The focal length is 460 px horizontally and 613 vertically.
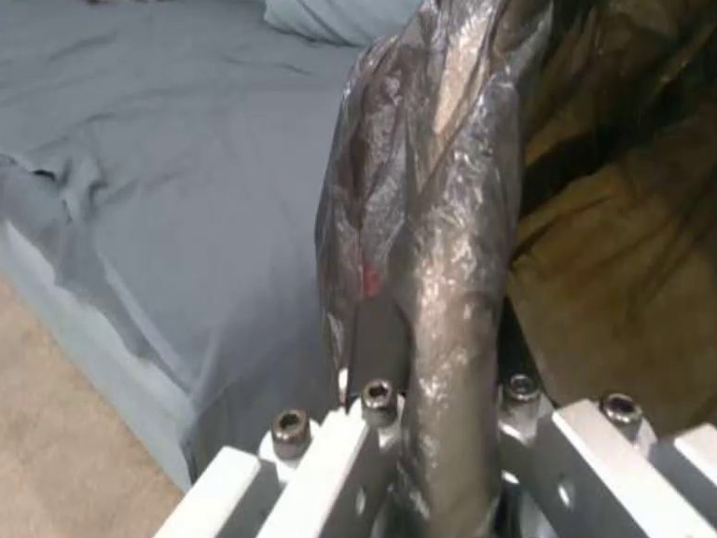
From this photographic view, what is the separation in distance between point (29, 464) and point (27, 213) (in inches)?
10.39

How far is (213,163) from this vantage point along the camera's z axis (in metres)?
0.530

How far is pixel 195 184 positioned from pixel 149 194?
4.5 centimetres

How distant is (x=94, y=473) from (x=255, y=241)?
381 mm

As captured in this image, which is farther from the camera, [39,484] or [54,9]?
[54,9]

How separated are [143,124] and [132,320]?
0.269 meters

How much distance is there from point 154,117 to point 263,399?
39.9cm

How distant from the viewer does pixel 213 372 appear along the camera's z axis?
34.7 cm

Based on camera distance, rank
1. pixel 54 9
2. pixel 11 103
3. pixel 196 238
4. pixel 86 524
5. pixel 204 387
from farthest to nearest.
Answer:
pixel 54 9
pixel 11 103
pixel 86 524
pixel 196 238
pixel 204 387

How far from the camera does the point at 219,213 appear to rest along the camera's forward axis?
45.6 centimetres

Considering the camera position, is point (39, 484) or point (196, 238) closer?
point (196, 238)

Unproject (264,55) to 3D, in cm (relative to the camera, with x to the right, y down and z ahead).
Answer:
(-16.5, -28.1, 80.9)

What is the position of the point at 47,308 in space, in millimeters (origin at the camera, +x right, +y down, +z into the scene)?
(-460, 44, 694)

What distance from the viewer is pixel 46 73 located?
74.3cm

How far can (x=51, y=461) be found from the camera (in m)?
0.623

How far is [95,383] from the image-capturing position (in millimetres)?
688

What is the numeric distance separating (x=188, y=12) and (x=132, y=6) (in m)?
0.147

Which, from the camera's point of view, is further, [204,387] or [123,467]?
[123,467]

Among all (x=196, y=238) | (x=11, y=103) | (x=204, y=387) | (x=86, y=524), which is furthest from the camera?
(x=11, y=103)

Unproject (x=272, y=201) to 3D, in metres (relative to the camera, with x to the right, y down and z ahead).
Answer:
(-0.087, -0.051, 0.472)

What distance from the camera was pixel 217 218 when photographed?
45.0 cm

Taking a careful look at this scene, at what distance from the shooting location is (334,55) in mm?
809

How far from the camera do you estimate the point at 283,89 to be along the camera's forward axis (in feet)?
2.272
